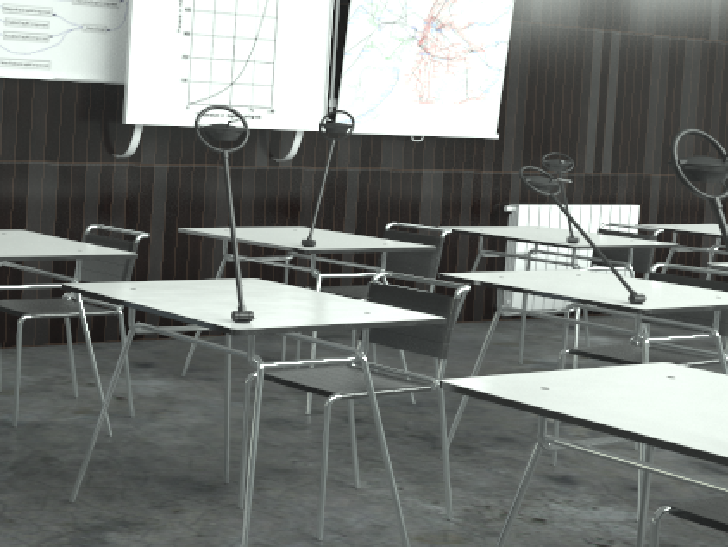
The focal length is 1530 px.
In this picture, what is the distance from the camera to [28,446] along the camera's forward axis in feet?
17.0

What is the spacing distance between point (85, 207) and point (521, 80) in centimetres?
296

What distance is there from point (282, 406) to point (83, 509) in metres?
1.79

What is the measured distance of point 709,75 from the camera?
1008cm

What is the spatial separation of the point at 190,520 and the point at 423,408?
2.04 m

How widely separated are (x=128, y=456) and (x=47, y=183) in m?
2.33

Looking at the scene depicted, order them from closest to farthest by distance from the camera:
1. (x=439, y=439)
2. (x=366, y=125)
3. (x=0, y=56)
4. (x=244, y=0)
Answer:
(x=439, y=439) → (x=0, y=56) → (x=244, y=0) → (x=366, y=125)

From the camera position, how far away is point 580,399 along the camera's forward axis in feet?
10.1

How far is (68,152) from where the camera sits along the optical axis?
23.5 feet

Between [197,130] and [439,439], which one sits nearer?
[197,130]

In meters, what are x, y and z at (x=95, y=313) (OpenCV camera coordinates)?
(-0.99, 0.15, 5.61)

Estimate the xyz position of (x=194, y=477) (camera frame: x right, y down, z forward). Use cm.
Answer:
(-55, 65, 494)

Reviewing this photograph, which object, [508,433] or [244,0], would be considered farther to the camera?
[244,0]

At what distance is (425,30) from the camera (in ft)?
27.3

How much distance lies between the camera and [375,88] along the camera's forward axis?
820 cm

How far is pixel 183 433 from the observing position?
5.55 m

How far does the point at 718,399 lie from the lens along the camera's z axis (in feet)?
10.5

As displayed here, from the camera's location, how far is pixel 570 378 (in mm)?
3324

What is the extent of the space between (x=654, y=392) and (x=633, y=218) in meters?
6.54

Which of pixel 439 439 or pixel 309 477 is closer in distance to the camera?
pixel 309 477

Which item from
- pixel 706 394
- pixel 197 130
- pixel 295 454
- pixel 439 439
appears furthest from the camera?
pixel 439 439

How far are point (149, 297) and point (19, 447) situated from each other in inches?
48.0

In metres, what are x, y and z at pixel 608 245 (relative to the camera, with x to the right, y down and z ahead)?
(1.07, -0.13, 6.92)
